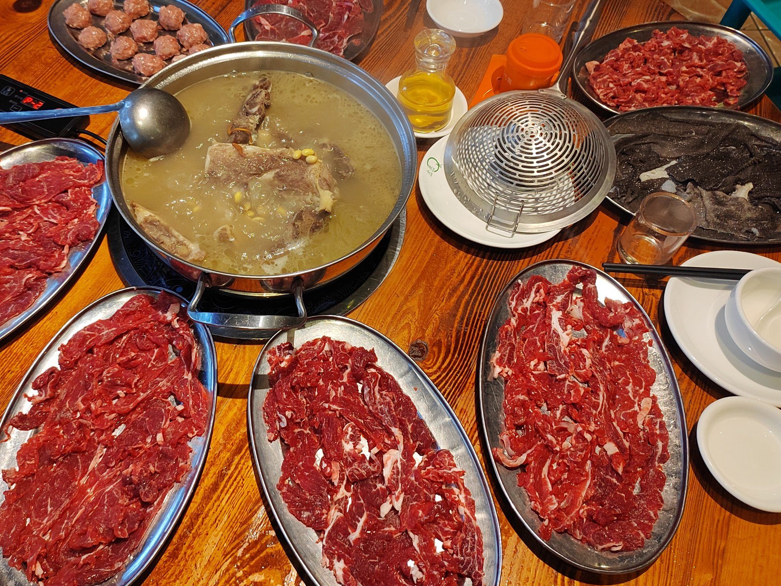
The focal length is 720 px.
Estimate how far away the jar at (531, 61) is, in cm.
88.3
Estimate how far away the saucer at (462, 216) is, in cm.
81.7
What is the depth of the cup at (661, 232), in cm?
74.9
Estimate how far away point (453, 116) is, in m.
0.866
